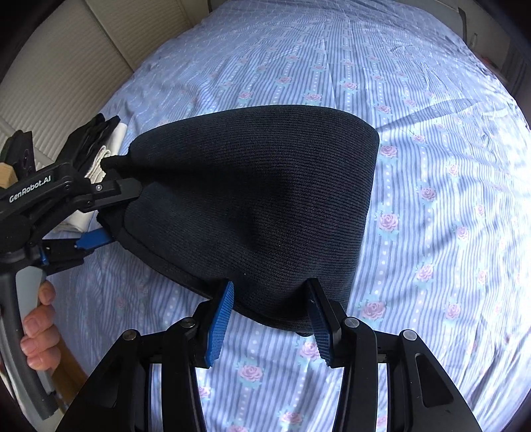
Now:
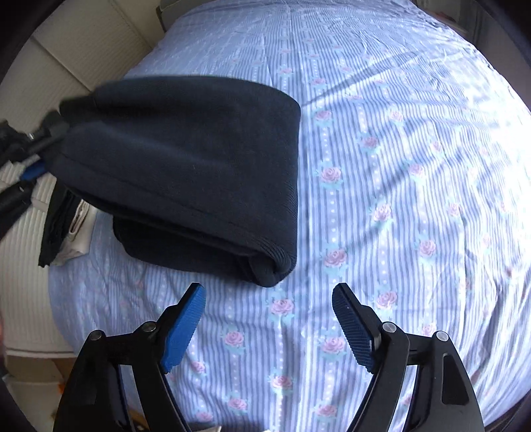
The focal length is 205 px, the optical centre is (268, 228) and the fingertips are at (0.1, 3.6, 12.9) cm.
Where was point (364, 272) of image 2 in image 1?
[396, 327]
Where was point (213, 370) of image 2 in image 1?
[218, 396]
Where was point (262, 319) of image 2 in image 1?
[289, 361]
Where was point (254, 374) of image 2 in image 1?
[264, 408]
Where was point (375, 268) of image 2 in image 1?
[406, 324]
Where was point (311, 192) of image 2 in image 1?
[366, 238]
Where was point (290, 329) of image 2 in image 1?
[316, 375]
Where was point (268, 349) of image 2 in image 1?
[286, 388]
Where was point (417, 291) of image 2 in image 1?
[435, 350]
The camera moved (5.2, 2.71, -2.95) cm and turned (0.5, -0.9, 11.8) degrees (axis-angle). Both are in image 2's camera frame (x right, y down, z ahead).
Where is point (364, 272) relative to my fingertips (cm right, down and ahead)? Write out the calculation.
Match in image 1: (396, 327)
Lens distortion: too large to triangulate
Estimated depth ≈ 17.9 cm
Right of the camera ≈ 9.3 cm
Down from the camera ≈ 4.2 cm
Offset = (right, down, depth) - fingertips = (9.3, 4.2, 17.9) - (0.1, 3.6, 12.9) = (9.2, 0.6, 5.0) cm
Between the fingers? no
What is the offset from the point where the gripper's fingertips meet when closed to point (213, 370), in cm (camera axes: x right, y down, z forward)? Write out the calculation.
Match in image 1: (218, 396)
Lens distortion: too large to triangulate
Estimated depth ≈ 19.3 cm
Right of the camera ≈ -6.4 cm
Down from the camera ≈ 16.5 cm
Offset = (right, down, depth) - fingertips = (-6.4, 16.5, 19.3) - (0.1, 3.6, 12.9) = (-6.5, 12.9, 6.4) cm
Between the fingers? no
